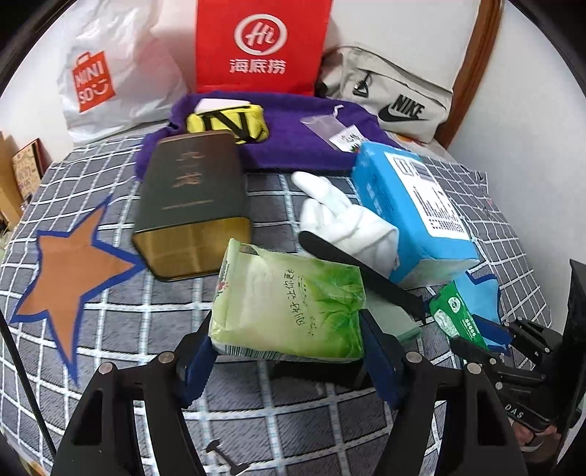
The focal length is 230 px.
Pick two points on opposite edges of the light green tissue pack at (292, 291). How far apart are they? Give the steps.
Physical size: about 5.0 cm
Edges: (283, 360), (297, 254)
Size in pixels = sqrt((297 - 283)^2 + (360 - 254)^2) = 107 px
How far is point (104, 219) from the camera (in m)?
0.17
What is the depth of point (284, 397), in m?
0.13
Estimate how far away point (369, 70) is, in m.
0.31
